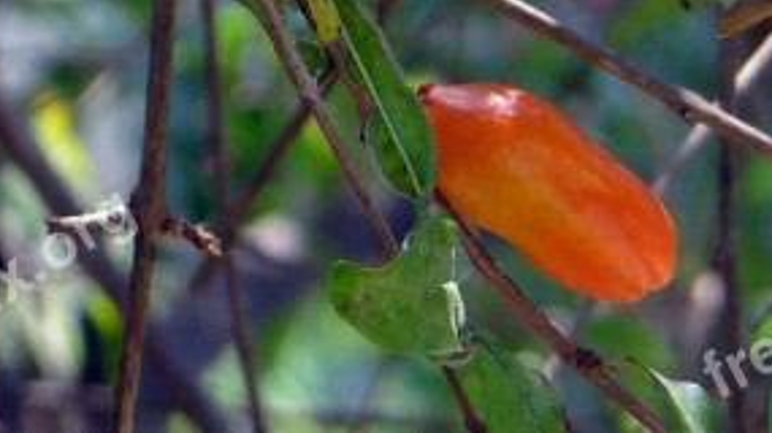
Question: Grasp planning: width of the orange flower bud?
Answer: 1.5 cm

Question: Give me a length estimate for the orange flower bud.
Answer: 3.6 cm

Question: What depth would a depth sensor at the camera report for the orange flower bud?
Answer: 43.2 cm

